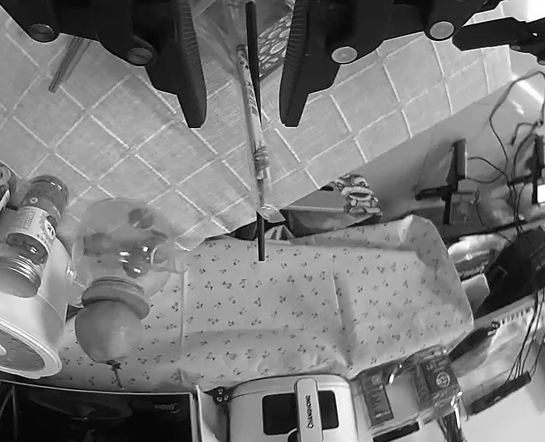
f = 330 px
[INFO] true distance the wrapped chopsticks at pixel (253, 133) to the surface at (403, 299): 0.558 metres
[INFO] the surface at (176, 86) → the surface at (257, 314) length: 0.556 metres
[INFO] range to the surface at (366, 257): 0.661 metres
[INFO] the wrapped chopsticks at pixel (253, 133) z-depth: 0.200 metres
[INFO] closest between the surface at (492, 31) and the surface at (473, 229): The surface at (492, 31)
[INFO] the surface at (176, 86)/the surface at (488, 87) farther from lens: The surface at (488, 87)
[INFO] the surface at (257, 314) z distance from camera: 0.602 metres
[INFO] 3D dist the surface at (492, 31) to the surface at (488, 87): 0.267 metres
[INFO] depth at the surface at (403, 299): 0.629 metres
